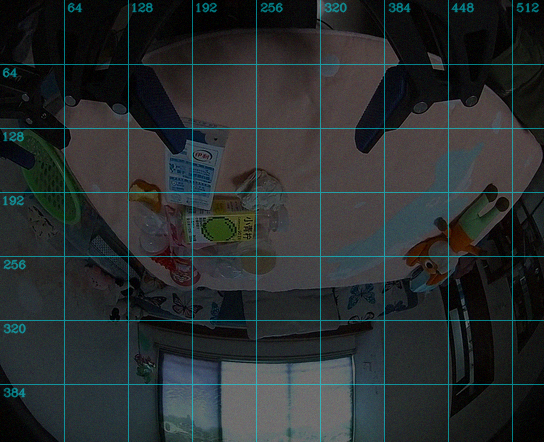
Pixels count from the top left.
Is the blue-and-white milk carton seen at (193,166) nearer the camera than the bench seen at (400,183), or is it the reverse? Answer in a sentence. Depth-wise, of the blue-and-white milk carton seen at (193,166) and the bench seen at (400,183), the nearer is the blue-and-white milk carton.
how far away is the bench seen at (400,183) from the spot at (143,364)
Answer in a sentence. distance from the spot at (143,364) to the bench seen at (400,183) is roughly 183.8 centimetres
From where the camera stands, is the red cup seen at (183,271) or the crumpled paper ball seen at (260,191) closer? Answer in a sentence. Looking at the red cup seen at (183,271) and the crumpled paper ball seen at (260,191), what sits nearer the lens is the crumpled paper ball.
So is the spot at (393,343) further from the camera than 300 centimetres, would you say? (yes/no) No.
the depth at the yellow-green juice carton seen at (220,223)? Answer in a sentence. The yellow-green juice carton seen at (220,223) has a depth from the camera of 27.9 centimetres.
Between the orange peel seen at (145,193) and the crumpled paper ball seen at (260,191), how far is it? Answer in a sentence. In the real scene, the crumpled paper ball seen at (260,191) and the orange peel seen at (145,193) are separated by 18.4 centimetres, point to point.
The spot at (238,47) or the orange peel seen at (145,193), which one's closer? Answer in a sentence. Looking at the orange peel seen at (145,193) and the spot at (238,47), the camera sits closer to the spot at (238,47).
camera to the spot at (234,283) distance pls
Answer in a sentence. In camera coordinates, the spot at (234,283) has a depth of 62.8 centimetres.
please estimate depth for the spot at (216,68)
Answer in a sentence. The camera is separated from the spot at (216,68) by 16.3 centimetres.
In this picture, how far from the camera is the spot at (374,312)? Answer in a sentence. The distance from the camera to the spot at (374,312) is 117.3 centimetres.
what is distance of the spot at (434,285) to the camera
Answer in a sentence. Along the camera's viewing axis, the spot at (434,285) is 53.8 centimetres out.
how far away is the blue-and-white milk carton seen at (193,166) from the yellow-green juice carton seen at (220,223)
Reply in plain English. Straight-line distance, the yellow-green juice carton seen at (220,223) to the blue-and-white milk carton seen at (193,166): 9.5 centimetres.
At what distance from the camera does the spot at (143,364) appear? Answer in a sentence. Relative to the camera, the spot at (143,364) sits at a depth of 102.0 centimetres.
